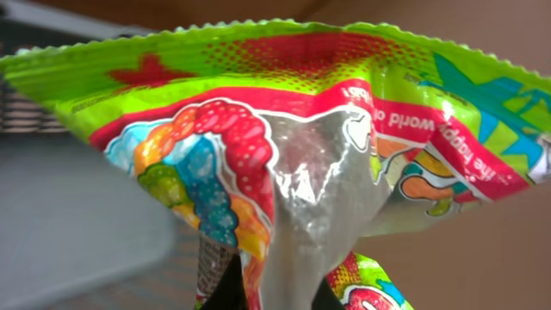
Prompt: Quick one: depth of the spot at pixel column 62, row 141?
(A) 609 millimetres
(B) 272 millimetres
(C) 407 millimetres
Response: C

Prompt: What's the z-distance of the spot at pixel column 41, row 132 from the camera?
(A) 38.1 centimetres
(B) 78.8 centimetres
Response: A

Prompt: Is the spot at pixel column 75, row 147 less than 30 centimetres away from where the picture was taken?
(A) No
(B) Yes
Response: A

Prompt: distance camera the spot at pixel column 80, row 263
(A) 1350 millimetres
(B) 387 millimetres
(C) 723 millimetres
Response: B

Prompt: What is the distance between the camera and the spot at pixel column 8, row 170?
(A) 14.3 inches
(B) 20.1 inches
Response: A

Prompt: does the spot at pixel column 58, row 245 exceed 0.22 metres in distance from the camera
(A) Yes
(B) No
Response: A

